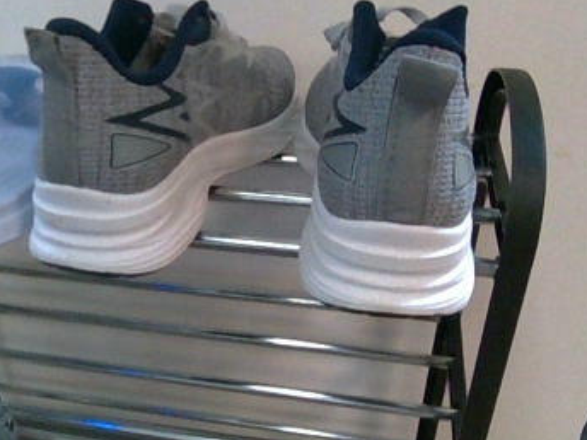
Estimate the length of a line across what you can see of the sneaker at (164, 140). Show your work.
Actual size ≈ 14.5 cm
Endpoints: (162, 12), (166, 262)
Apparent size = sqrt((166 - 162)^2 + (262 - 12)^2) = 250 px
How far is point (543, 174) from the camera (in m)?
0.288
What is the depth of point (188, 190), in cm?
36.4
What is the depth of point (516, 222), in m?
0.295
